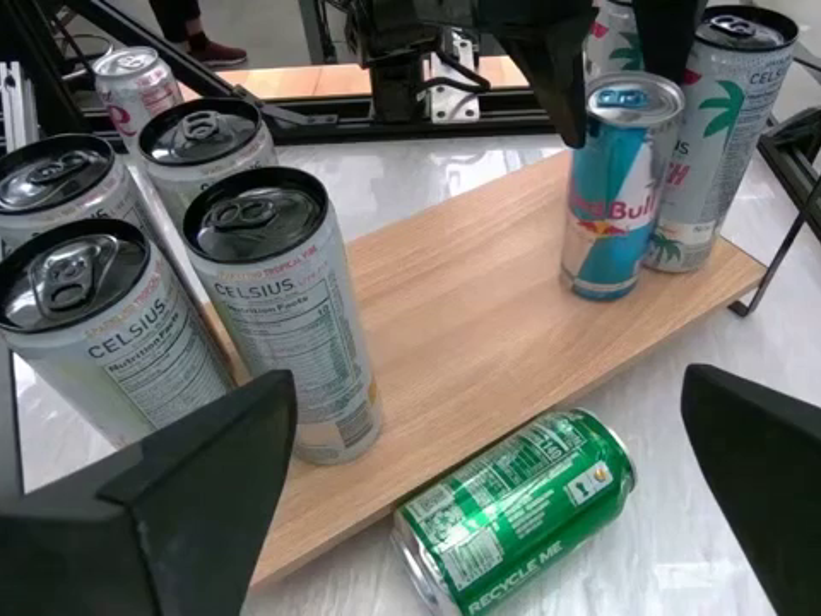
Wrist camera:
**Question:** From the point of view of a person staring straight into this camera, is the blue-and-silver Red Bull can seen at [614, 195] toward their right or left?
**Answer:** left

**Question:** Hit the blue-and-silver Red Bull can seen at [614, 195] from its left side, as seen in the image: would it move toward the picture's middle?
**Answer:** no

